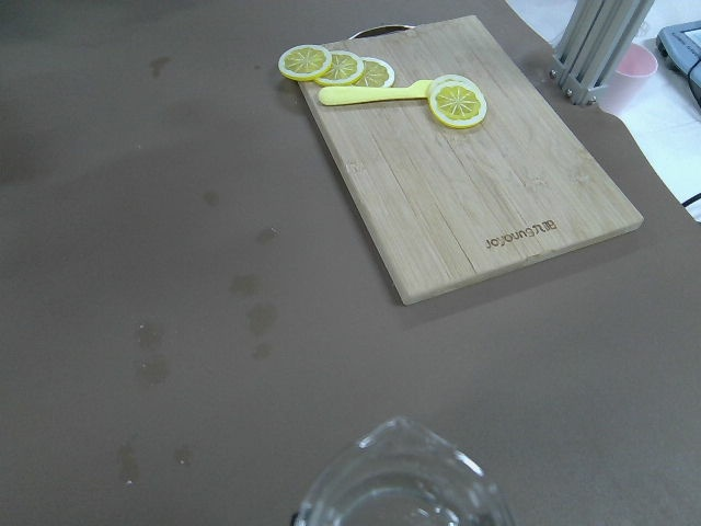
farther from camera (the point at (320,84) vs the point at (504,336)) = point at (320,84)
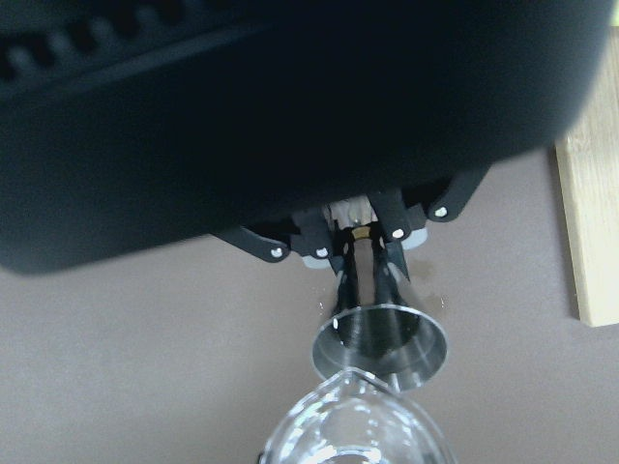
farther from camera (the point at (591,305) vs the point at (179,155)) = point at (591,305)
